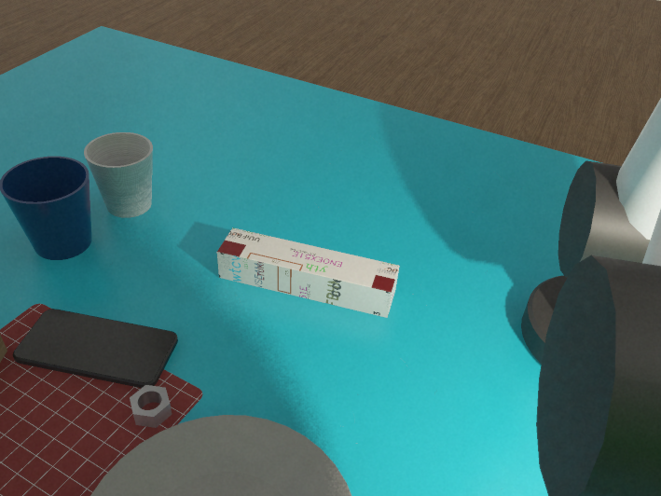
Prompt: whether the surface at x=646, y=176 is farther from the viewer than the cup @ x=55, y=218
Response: no

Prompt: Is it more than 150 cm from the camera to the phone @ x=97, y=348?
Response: no

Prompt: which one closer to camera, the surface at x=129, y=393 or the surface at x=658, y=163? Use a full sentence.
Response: Out of the surface at x=129, y=393 and the surface at x=658, y=163, closest to the camera is the surface at x=658, y=163.

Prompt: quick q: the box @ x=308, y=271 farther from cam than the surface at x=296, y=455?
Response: yes

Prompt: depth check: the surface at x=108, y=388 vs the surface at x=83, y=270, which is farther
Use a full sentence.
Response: Depth comparison of the surface at x=108, y=388 and the surface at x=83, y=270: the farther is the surface at x=83, y=270.

